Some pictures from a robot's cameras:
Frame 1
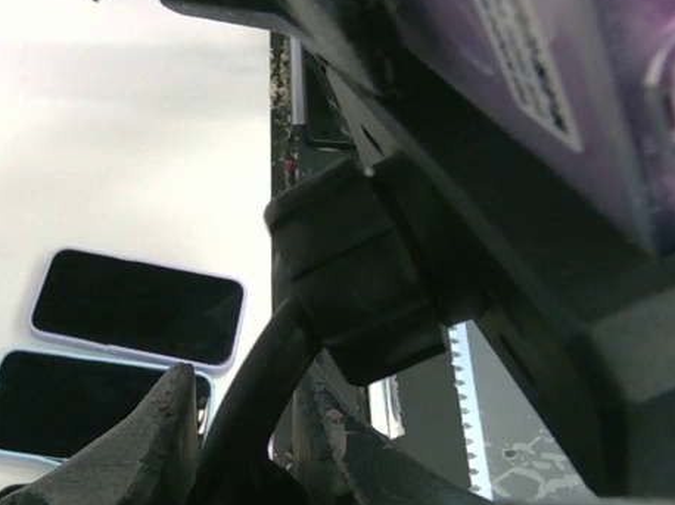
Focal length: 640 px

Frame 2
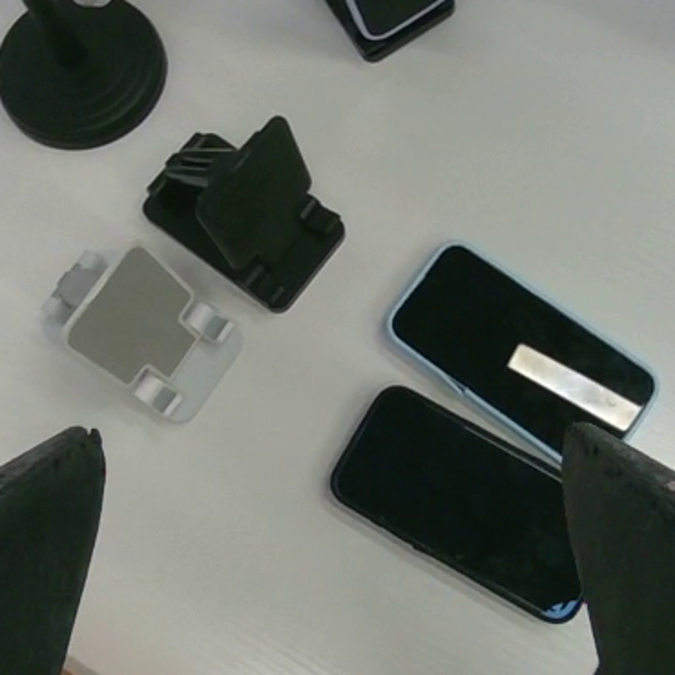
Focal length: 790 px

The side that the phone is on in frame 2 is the right.
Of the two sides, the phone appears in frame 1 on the left.
